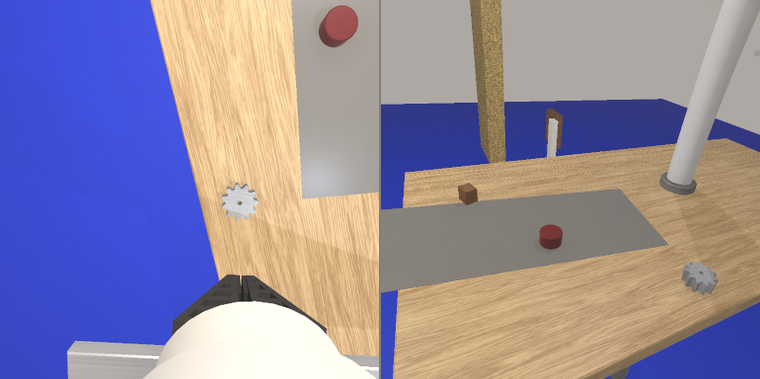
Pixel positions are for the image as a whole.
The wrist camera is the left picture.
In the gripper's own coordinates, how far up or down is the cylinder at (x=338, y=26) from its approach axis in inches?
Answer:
8.3 inches up.
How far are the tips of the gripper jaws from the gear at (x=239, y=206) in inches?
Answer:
About 10.1 inches.
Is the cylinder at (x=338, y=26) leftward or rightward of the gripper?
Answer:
Right.
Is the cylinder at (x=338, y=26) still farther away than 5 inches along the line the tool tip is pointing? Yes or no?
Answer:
Yes.
